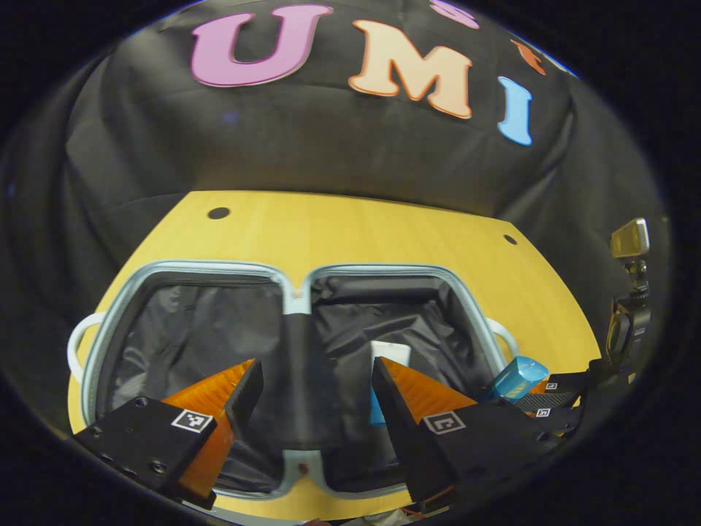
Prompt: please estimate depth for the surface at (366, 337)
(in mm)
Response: 293 millimetres

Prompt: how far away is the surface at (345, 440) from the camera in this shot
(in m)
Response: 0.180 metres

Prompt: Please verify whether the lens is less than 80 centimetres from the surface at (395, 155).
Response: yes

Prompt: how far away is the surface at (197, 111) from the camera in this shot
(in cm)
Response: 34.0 centimetres

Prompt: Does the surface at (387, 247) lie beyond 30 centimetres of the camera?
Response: yes

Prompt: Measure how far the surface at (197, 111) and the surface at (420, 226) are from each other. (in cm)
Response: 64.7 centimetres

